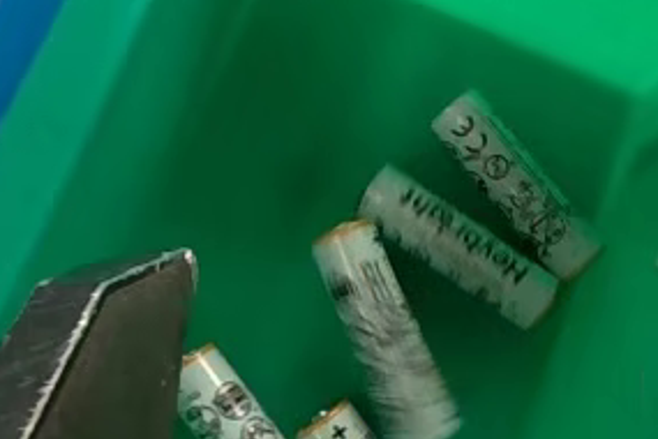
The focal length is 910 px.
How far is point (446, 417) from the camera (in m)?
0.190
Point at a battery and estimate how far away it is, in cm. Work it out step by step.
Position in the image: (419, 414)
Endpoints: (355, 348), (417, 323)
Span in pixels = √((417 − 355)² + (348 − 323)²) = 67 px
Real span ≈ 1.4 cm
Distance = focal length × real span / span in pixels = 910 × 1.4 / 67 = 19.0 cm
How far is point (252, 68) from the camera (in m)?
0.206
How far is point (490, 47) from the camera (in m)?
0.218
